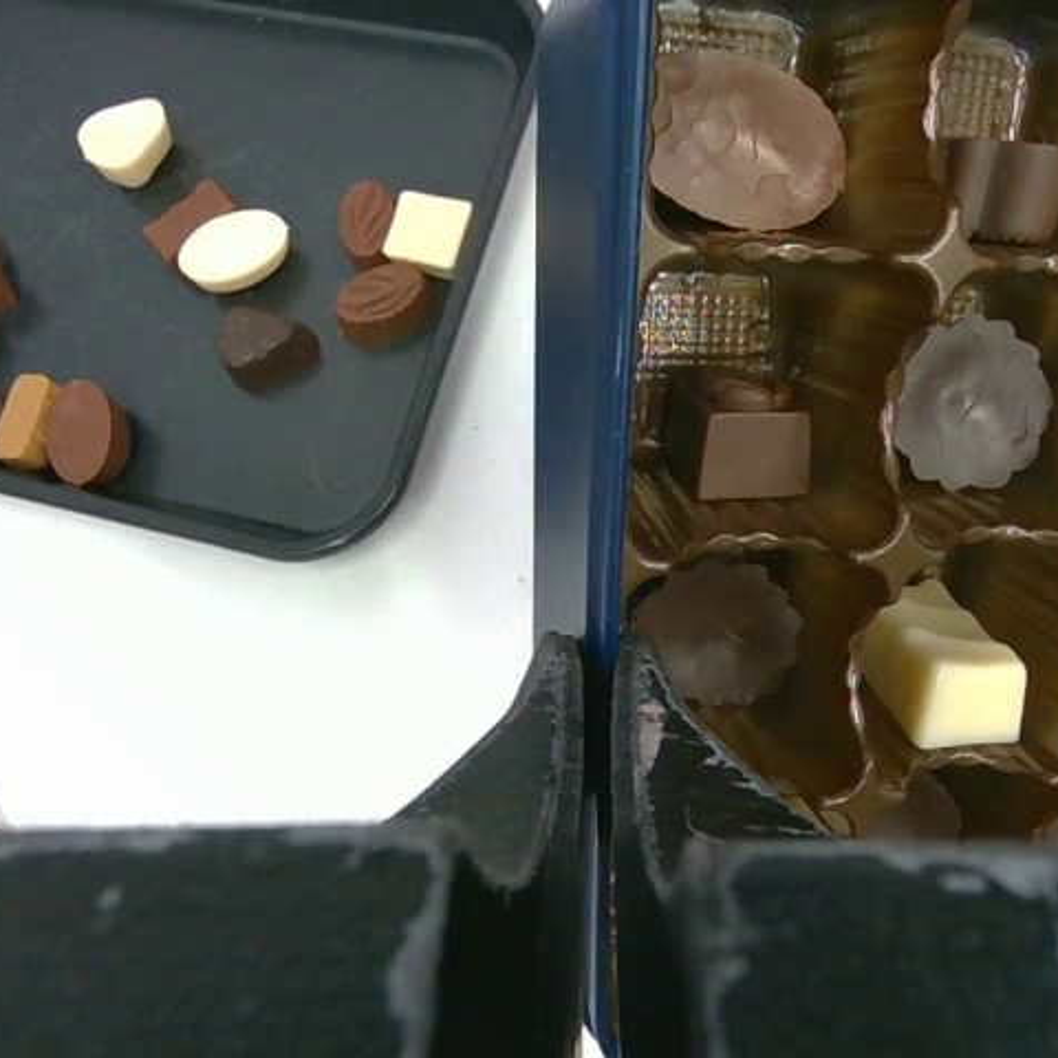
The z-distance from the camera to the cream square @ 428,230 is 13.3 in.
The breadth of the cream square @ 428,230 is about 1.0 in.
